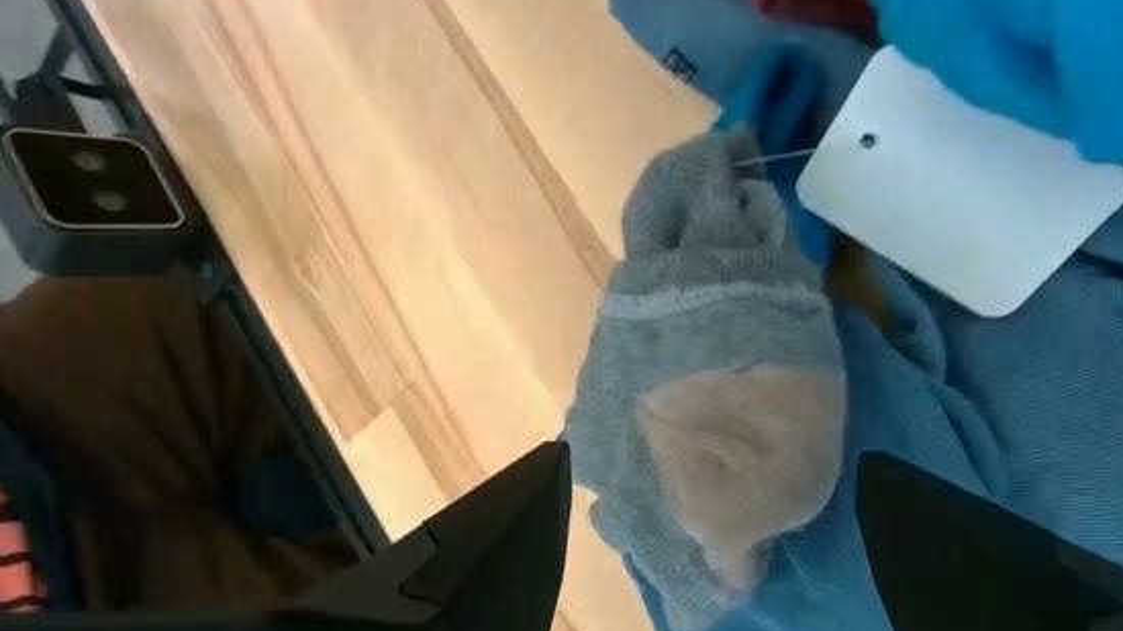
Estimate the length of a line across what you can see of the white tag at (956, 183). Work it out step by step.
Actual size: about 4.9 cm
Edges: (839, 113), (1070, 252)
Size in pixels = sqrt((1070 - 839)^2 + (252 - 113)^2) = 270 px
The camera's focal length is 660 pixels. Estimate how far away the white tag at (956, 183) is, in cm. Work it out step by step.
Depth = focal length * actual size / size in pixels = 660 * 4.9 / 270 = 12.0 cm
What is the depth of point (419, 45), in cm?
20.9
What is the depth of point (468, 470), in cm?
22.8
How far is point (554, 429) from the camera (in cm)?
21.1
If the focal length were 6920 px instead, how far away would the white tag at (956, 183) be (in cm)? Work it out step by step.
Depth = focal length * actual size / size in pixels = 6920 * 4.9 / 270 = 125.6 cm
